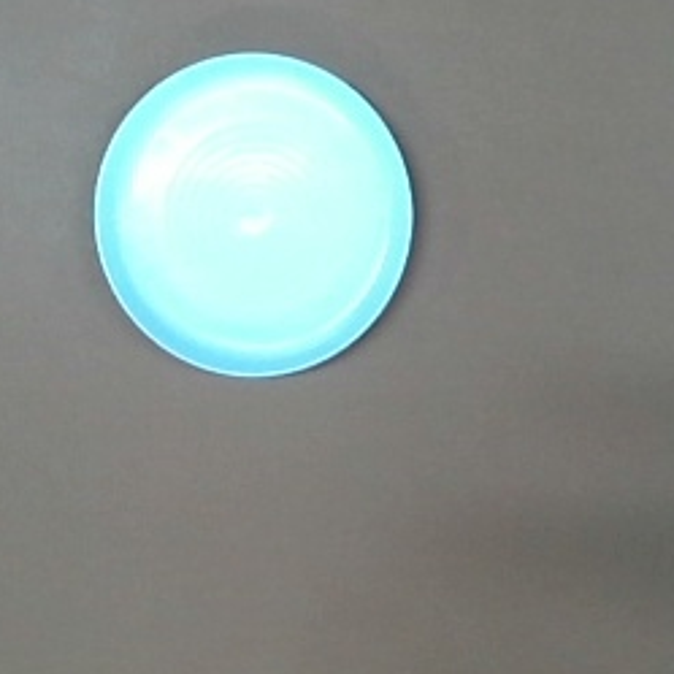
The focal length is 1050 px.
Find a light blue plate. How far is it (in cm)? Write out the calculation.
Position in the image: (253, 204)
Edge pixels: (254, 55), (254, 374)
Size in the image = 374 − 55 = 319 px
Actual size ≈ 18.4 cm
Distance = focal length × actual size / size in the image = 1050 × 18.4 / 319 = 60.6 cm
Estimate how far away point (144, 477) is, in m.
0.652
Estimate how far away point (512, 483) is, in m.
0.638
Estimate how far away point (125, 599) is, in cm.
66.4
